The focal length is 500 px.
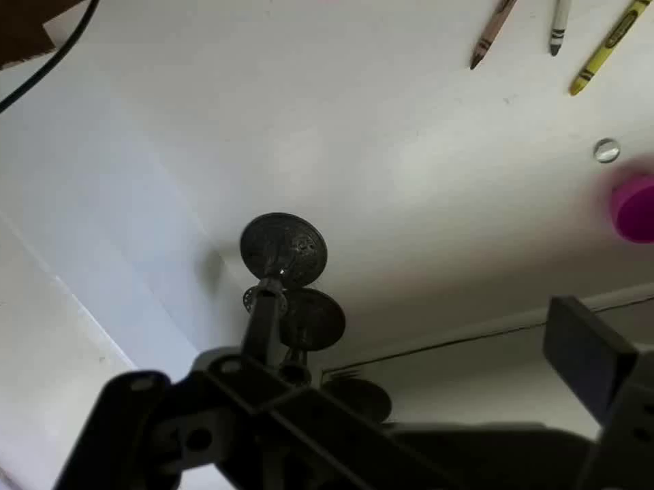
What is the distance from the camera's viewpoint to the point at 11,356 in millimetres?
696

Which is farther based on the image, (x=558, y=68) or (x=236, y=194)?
(x=236, y=194)

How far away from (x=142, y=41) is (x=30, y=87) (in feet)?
0.378

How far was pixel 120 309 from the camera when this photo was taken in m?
0.619

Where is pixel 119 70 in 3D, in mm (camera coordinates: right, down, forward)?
(-187, -157, 448)

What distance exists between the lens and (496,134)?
44.2 cm

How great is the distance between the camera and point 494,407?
2.033ft

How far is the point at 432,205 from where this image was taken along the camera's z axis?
1.595 feet

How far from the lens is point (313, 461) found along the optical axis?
82 millimetres

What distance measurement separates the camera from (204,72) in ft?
1.444

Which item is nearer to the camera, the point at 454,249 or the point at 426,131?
the point at 426,131

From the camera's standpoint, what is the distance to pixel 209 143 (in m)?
0.477

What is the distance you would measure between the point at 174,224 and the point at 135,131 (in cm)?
10.6

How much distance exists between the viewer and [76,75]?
0.455 meters

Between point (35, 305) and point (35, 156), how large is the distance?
0.729ft

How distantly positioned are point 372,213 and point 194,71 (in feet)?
0.693

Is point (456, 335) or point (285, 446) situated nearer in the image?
point (285, 446)

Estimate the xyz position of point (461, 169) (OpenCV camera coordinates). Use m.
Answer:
(0.124, -0.070, 0.463)

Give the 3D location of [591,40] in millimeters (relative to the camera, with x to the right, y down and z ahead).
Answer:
(206, -159, 393)

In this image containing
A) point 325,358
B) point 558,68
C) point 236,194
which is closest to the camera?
point 558,68

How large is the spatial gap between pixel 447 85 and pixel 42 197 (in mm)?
432

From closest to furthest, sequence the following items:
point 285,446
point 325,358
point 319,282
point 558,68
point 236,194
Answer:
1. point 285,446
2. point 558,68
3. point 236,194
4. point 319,282
5. point 325,358

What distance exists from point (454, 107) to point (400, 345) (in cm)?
28.4
